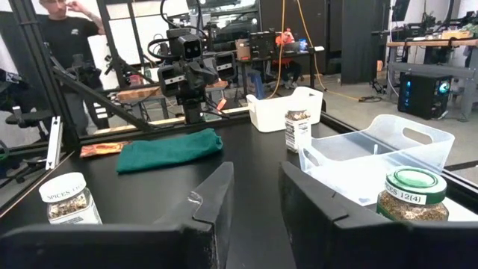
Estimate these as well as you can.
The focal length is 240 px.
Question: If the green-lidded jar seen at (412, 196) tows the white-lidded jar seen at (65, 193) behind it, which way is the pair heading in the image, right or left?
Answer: Right.

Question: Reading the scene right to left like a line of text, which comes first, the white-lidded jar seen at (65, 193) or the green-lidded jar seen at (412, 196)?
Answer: The green-lidded jar.

